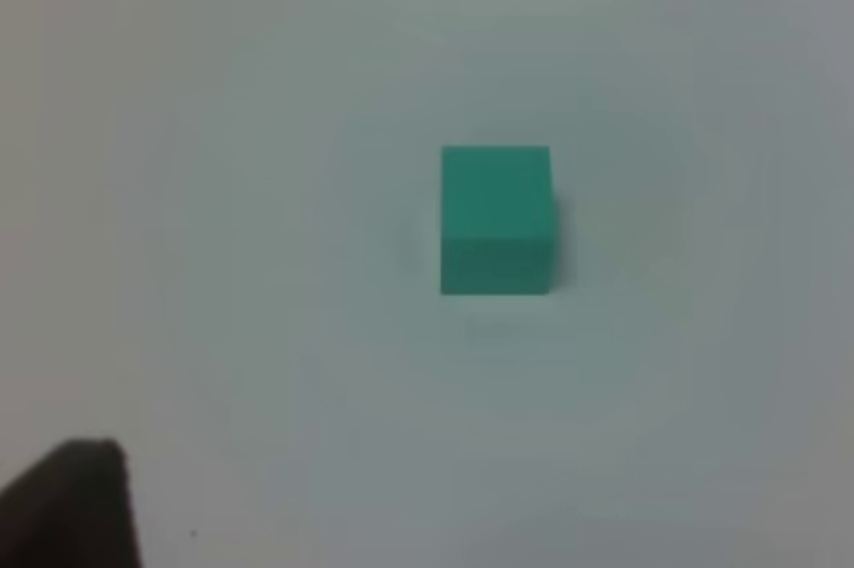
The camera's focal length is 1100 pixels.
**Question:** Find the left/right offset of the teal cube @ (x=501, y=211) relative to the tips of the gripper. Answer in a sentence.
**Answer:** Centering the tool tip on the teal cube @ (x=501, y=211) calls for a sideways translation of 0.018 meters to the right.

**Question:** Tool tip moves 0.2 meters along its heading. Still short of the teal cube @ (x=501, y=211) afterwards?
**Answer:** Yes.

